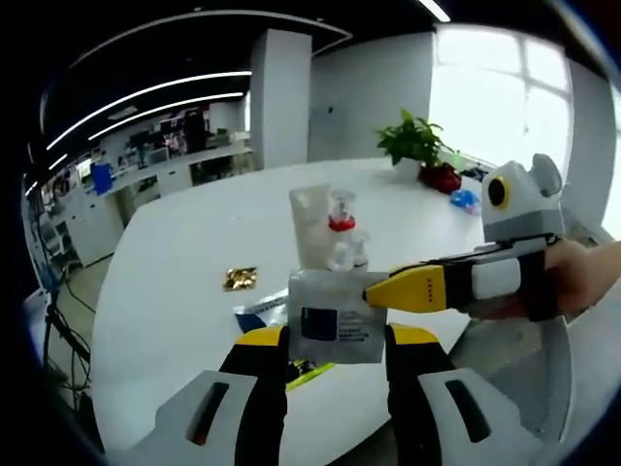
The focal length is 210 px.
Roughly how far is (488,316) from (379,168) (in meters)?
1.245

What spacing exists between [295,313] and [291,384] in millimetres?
153

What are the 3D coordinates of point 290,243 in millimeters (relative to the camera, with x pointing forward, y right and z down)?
(476, -93, 9)

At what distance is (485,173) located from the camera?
3.600 feet

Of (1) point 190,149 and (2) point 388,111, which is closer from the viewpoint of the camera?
(2) point 388,111

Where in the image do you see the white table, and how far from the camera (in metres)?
(195, 290), 0.324 metres

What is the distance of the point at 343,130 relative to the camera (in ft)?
9.326

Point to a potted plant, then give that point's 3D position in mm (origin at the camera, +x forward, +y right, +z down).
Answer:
[416, 141], at (872, 427, -484)

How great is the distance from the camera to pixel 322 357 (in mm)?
117

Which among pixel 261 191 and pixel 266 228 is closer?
pixel 266 228

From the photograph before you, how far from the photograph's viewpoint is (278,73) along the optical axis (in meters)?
1.945

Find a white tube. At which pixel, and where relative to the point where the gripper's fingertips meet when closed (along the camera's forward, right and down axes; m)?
(310,223), offset (0.138, -0.022, -0.070)

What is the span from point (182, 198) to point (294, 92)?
2320 millimetres

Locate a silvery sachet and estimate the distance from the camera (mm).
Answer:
[334,315], 125 mm

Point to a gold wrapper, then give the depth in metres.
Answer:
[240,279], 0.363 metres

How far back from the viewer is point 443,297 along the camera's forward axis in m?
0.101

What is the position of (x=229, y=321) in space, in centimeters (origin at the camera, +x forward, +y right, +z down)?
(27.8, -16.0, 13.1)

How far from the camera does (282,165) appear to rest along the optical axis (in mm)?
2726

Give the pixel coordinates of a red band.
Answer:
(342, 224)

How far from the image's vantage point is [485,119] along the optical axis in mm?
1399

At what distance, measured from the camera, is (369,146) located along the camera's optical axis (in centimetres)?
265.3

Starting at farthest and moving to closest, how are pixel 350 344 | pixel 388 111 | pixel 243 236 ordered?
pixel 388 111 > pixel 243 236 > pixel 350 344
